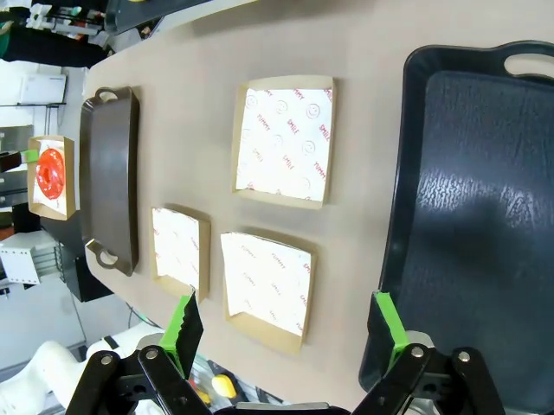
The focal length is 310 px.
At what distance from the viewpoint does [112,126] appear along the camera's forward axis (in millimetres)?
617

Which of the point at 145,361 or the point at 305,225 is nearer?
the point at 145,361

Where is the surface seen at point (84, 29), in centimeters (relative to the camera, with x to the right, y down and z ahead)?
(-172.5, -166.1, 206.9)

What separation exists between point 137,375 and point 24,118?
13.806ft

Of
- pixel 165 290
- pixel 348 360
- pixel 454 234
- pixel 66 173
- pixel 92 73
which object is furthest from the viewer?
pixel 92 73

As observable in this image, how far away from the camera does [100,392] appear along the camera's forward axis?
77 mm

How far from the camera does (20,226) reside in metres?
1.509

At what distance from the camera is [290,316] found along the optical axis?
411mm

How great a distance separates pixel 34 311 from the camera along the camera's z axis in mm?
2987

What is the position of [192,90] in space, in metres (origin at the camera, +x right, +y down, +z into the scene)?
(-0.135, -0.199, 0.459)

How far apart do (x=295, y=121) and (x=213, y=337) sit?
14.98 inches

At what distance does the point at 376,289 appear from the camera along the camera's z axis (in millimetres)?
338

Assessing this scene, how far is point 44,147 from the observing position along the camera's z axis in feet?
1.446

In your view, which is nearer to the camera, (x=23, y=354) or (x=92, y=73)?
(x=92, y=73)

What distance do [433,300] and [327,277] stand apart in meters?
0.129

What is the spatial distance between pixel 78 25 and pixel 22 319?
341.5cm

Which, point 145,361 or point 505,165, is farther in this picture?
point 505,165

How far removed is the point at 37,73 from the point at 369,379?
14.032ft

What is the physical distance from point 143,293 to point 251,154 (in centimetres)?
42.1

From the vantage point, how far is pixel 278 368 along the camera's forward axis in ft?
1.436

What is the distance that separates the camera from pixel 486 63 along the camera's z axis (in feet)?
0.733

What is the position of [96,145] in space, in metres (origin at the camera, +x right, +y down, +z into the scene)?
(-0.445, -0.172, 0.671)

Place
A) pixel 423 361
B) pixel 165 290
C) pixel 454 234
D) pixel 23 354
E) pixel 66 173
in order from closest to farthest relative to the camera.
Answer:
1. pixel 423 361
2. pixel 454 234
3. pixel 66 173
4. pixel 165 290
5. pixel 23 354
